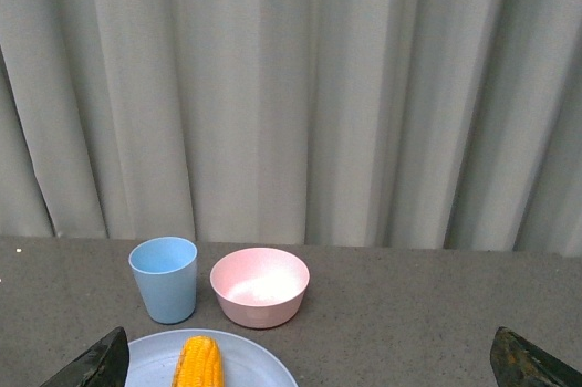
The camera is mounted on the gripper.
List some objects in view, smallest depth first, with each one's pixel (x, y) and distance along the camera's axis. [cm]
- blue cup: [164, 270], 54.0 cm
- pink bowl: [260, 288], 57.8 cm

